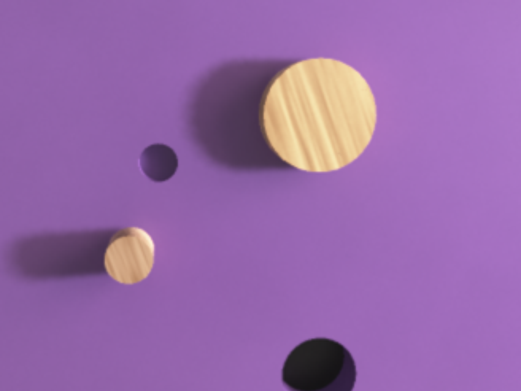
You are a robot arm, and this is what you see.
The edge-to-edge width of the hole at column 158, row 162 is 0.4 inches.
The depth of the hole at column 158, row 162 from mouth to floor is 0.2 inches.
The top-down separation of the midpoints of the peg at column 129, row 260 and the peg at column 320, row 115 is 2.5 inches.
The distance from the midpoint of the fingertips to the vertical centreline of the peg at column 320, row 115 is 2.5 inches.
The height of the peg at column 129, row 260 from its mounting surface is 0.5 inches.
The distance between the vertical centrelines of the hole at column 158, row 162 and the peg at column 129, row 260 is 1.0 inches.
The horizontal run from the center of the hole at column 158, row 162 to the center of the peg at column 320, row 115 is 1.8 inches.
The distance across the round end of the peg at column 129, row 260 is 0.5 inches.
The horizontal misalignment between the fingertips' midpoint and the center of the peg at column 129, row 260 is 1.3 inches.
